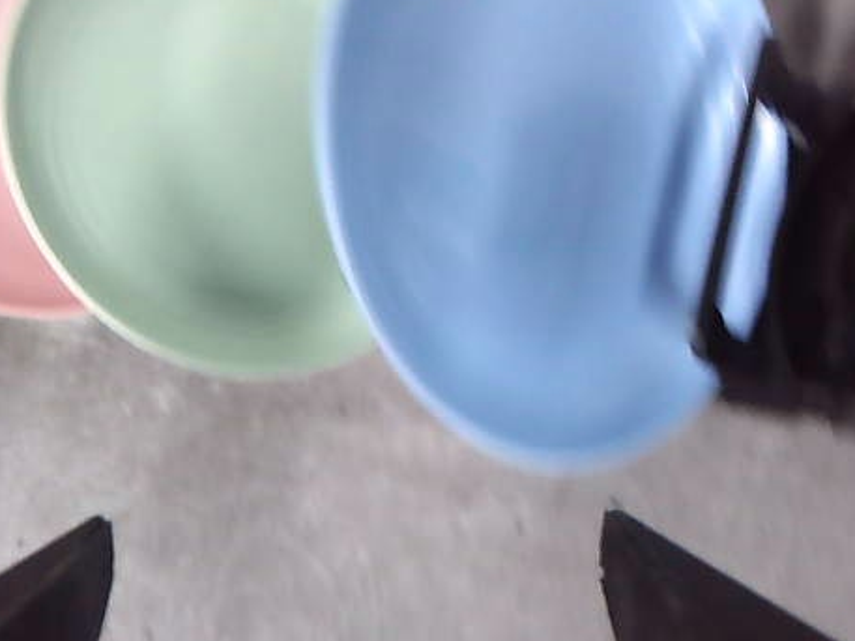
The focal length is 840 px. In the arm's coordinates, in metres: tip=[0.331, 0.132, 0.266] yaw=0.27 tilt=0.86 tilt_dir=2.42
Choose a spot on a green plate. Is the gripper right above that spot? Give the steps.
Green plate: at (161, 56)
Spot straight below the gripper: (696, 592)
Offset right in the image: about -0.158 m
Offset up in the image: about 0.207 m
Image right, in the arm's axes = (cos(yaw), sin(yaw)) = (cos(0.27), sin(0.27)) = (0.964, 0.267)
Image up, in the arm's axes = (-sin(yaw), cos(yaw)) = (-0.267, 0.964)
Move = offset right * image right + offset up * image up = -0.158 * (0.964, 0.267) + 0.207 * (-0.267, 0.964) = (-0.208, 0.157) m
Target = tip + move = (0.331, 0.132) + (-0.208, 0.157) = (0.123, 0.289) m
Length of the move = sqrt((-0.208)^2 + 0.157^2) = 0.261 m
Lined up (within 0.02 m)? 0.261 >= 0.02, so no
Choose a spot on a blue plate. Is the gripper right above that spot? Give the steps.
Blue plate: at (539, 60)
Spot straight below the gripper: (696, 592)
Offset right in the image: about -0.009 m
Offset up in the image: about 0.165 m
Image right, in the arm's axes = (cos(yaw), sin(yaw)) = (cos(0.27), sin(0.27)) = (0.964, 0.267)
Image up, in the arm's axes = (-sin(yaw), cos(yaw)) = (-0.267, 0.964)
Move = offset right * image right + offset up * image up = -0.009 * (0.964, 0.267) + 0.165 * (-0.267, 0.964) = (-0.053, 0.157) m
Target = tip + move = (0.331, 0.132) + (-0.053, 0.157) = (0.278, 0.289) m
Length of the move = sqrt((-0.053)^2 + 0.157^2) = 0.166 m
Lined up (within 0.02 m)? 0.166 >= 0.02, so no
